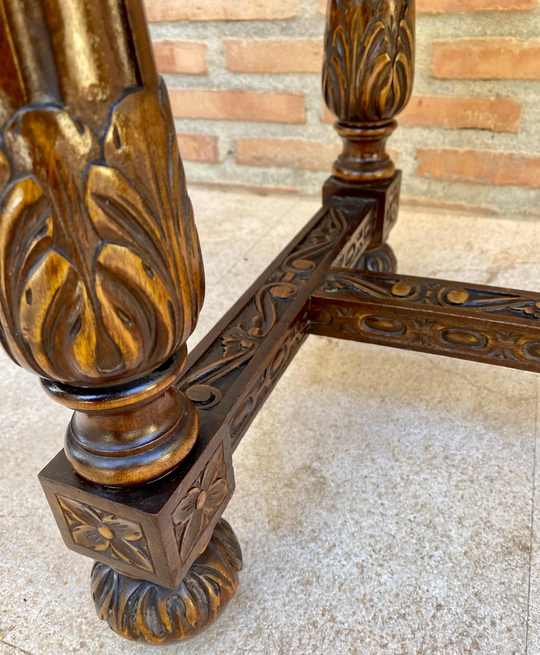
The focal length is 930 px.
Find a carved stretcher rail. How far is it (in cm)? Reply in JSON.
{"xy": [272, 318], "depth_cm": 66.3}
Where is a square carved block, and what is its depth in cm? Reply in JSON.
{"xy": [146, 511], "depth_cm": 49.2}
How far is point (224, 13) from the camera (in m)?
1.08
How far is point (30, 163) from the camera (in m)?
0.41
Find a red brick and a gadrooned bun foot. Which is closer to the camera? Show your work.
Red brick: at (458, 113), depth ≈ 103.9 cm
Gadrooned bun foot: at (169, 604), depth ≈ 56.3 cm
Comparison: 56.3 < 103.9
Answer: gadrooned bun foot
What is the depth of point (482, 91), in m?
1.01
